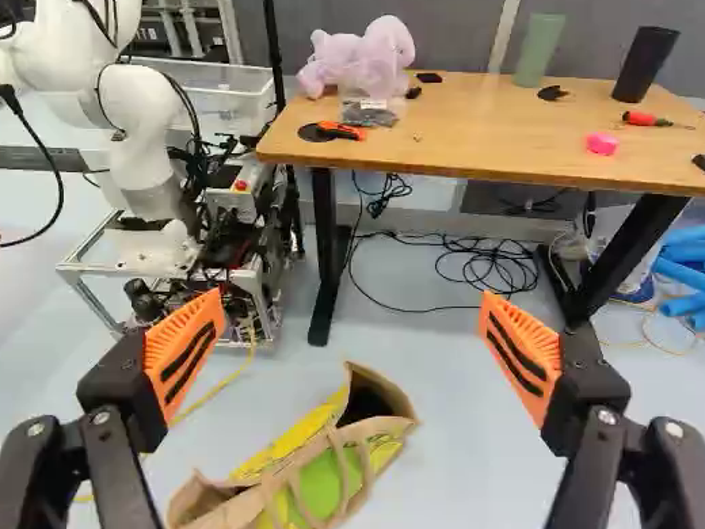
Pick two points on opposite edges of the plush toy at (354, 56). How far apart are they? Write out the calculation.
Real size ~ 26.4 cm
Endpoints: (312, 56), (414, 56)
Size in the image = 414 - 312 = 102 px
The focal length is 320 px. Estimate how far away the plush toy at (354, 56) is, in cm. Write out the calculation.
Distance = focal length * real size / size in the image = 320 * 26.4 / 102 = 82.8 cm
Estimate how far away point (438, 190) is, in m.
1.404
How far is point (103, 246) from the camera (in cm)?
80.7
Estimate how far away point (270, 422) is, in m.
0.903
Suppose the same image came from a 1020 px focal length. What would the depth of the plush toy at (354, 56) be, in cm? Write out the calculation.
Distance = focal length * real size / size in the image = 1020 * 26.4 / 102 = 264.0 cm
